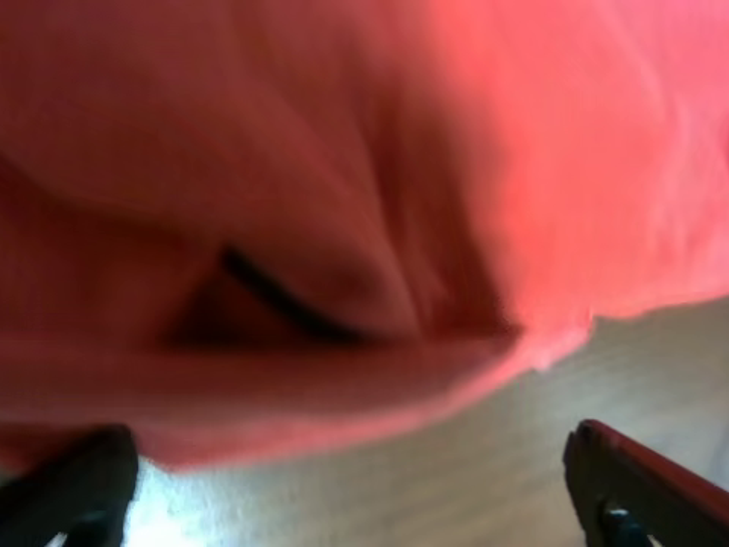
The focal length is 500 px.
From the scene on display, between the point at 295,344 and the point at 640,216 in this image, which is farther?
the point at 640,216

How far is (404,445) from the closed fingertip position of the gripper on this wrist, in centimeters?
4.6

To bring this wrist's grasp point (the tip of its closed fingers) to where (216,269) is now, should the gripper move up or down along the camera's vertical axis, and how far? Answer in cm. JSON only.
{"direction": "up", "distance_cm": 3.5}

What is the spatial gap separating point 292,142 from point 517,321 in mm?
84

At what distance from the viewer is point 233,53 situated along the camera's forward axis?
100 millimetres

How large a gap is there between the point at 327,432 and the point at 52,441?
58 millimetres

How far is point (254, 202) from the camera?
105 millimetres

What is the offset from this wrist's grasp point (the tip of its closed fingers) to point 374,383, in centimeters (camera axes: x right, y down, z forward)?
(0.6, -0.6, 2.9)

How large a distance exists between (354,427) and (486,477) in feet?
0.189

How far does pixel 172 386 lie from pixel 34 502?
3.6cm

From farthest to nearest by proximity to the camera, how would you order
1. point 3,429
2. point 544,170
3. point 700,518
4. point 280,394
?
point 544,170 > point 280,394 > point 3,429 > point 700,518

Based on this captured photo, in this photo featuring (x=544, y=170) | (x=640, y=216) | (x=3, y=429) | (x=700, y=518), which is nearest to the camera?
(x=700, y=518)

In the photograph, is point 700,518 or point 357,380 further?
point 357,380

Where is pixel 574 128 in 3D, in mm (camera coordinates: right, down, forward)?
(65, -45, 154)

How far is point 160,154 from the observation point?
95 mm

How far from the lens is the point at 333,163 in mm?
115

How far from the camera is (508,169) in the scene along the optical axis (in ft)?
0.460

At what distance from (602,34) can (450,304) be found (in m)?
0.099

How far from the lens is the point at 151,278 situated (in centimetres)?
9.8

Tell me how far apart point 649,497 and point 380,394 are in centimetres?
6.5

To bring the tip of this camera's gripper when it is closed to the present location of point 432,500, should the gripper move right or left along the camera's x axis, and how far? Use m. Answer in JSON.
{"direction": "right", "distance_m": 0.023}

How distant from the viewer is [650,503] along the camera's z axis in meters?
0.071

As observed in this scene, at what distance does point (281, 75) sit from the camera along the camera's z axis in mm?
106

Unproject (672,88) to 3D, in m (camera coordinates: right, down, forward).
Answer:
(0.109, -0.065, 0.175)

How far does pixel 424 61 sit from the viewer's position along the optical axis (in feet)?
0.399

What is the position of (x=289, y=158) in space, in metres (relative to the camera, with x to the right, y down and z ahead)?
(-0.017, -0.025, 0.108)

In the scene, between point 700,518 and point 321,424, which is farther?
point 321,424
